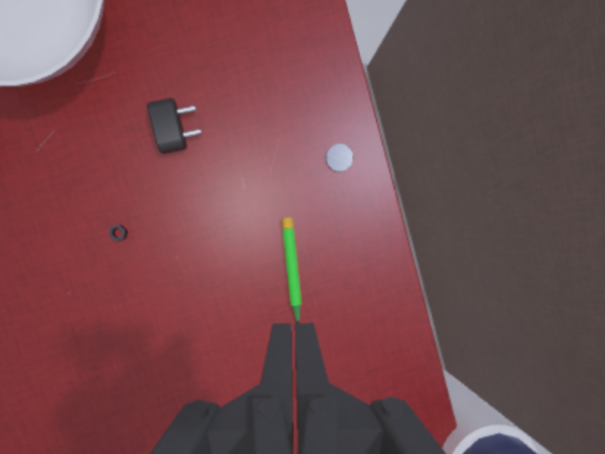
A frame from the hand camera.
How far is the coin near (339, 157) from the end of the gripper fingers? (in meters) Approximately 0.249 meters.
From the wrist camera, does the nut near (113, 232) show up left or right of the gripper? left
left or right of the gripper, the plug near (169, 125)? I'd say left.
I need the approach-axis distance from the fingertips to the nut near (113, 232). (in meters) That'd be 0.211 meters.
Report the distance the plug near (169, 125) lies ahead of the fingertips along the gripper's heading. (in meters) Still 0.230 meters.
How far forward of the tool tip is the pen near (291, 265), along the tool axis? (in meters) Approximately 0.203 meters.
